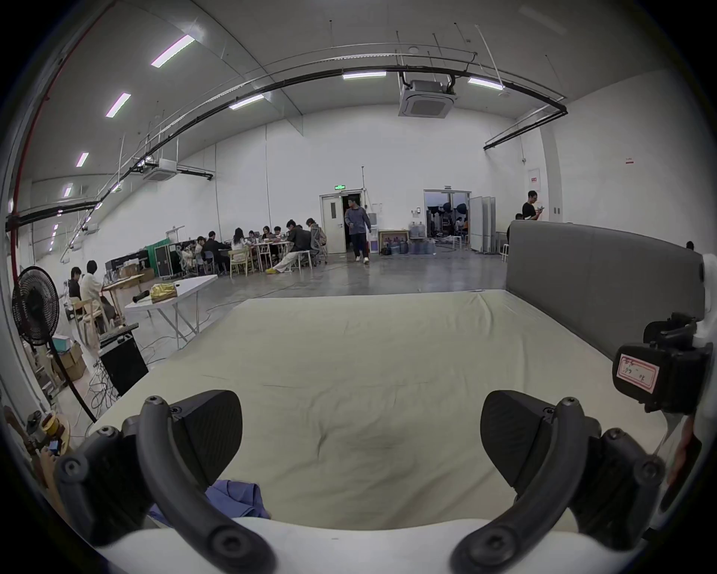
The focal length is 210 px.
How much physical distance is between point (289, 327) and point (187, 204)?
10057 mm

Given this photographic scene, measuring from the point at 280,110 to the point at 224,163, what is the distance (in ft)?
12.130

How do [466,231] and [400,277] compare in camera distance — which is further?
[466,231]

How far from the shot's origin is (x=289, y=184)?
6589 millimetres

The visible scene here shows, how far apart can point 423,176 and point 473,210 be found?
6.565ft

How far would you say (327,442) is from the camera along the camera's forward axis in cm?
42.4

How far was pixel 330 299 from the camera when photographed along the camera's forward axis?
1.437m

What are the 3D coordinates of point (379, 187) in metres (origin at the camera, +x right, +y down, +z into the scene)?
(0.669, -3.310, 6.478)

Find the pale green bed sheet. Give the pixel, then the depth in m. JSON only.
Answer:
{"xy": [387, 349], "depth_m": 0.810}

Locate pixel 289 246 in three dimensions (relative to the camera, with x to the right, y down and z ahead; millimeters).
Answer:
(-1683, -995, 4936)

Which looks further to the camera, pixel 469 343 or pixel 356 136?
pixel 356 136

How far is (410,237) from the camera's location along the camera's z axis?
251.96 inches

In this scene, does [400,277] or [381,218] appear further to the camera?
[381,218]

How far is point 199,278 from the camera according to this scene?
126.5cm

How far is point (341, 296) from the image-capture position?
145.7 centimetres

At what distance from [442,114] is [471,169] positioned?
356.1 centimetres

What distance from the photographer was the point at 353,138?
19.660 feet

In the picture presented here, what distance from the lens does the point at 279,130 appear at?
597.1 cm
